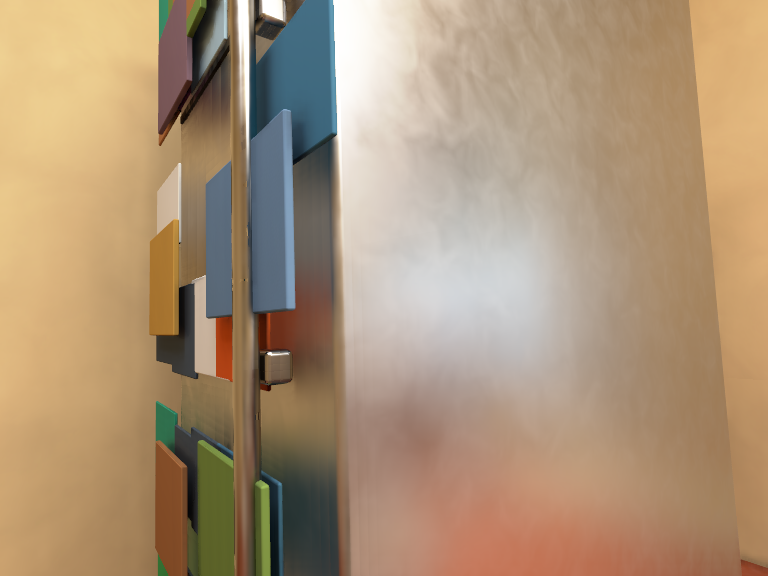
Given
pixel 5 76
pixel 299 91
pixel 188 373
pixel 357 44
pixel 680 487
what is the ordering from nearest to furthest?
pixel 299 91 < pixel 357 44 < pixel 188 373 < pixel 680 487 < pixel 5 76

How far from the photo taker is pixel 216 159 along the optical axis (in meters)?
0.813

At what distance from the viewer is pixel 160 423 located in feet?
3.320

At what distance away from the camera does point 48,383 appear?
48.23 inches

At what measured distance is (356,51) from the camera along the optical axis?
19.87 inches

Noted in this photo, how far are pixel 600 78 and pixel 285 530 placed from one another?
3.051 ft

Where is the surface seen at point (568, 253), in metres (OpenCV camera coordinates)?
(0.303, -0.057, 0.733)

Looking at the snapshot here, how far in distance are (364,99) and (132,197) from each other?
1.164 m

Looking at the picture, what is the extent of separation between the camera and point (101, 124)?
1352 mm

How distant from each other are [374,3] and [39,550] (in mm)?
1522

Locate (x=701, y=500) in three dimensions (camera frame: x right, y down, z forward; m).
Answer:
(0.690, 0.462, 0.969)

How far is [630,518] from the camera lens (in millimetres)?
782

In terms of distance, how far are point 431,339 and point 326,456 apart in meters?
0.178

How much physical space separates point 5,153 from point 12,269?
31.7cm

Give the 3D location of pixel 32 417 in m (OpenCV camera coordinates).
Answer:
(-0.945, 0.348, 1.199)

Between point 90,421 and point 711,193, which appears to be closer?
point 90,421

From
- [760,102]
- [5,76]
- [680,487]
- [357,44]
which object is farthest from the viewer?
[760,102]

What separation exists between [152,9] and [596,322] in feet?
5.401

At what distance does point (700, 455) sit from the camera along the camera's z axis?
98.6cm

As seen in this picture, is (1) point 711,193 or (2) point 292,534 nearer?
(2) point 292,534

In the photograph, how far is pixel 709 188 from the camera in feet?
6.227

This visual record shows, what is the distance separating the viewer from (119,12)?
1407 mm

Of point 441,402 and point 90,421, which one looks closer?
point 441,402
